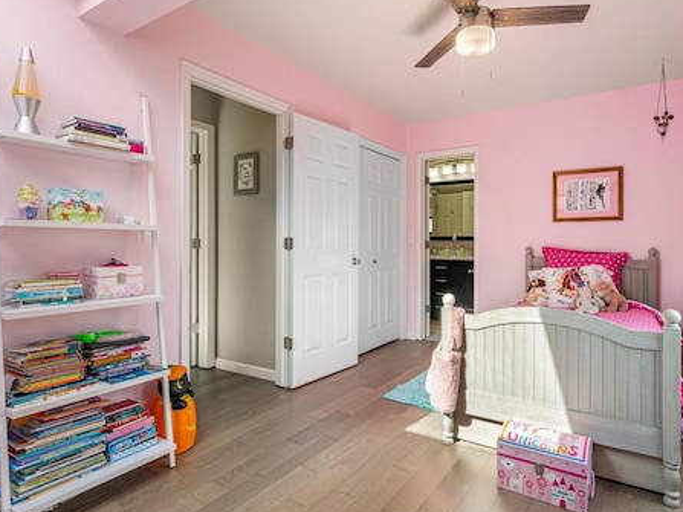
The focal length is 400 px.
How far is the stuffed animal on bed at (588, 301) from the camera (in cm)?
306.1
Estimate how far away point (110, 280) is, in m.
1.864
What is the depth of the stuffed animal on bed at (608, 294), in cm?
316.5
